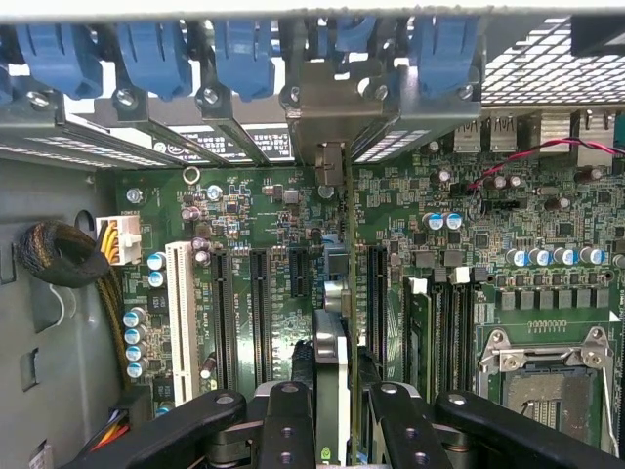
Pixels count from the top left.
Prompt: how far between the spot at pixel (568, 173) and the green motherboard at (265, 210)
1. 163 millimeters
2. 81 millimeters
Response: 1

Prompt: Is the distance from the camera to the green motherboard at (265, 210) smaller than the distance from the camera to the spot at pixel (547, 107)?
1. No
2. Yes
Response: 1

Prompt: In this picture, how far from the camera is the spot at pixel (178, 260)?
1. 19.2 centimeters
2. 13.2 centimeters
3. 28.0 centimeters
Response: 1

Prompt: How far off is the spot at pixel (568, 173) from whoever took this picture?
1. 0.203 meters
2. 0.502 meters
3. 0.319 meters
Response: 1

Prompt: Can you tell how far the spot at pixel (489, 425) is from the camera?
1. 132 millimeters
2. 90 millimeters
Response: 2

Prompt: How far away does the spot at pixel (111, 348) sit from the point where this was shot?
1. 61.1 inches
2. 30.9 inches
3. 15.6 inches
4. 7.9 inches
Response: 4

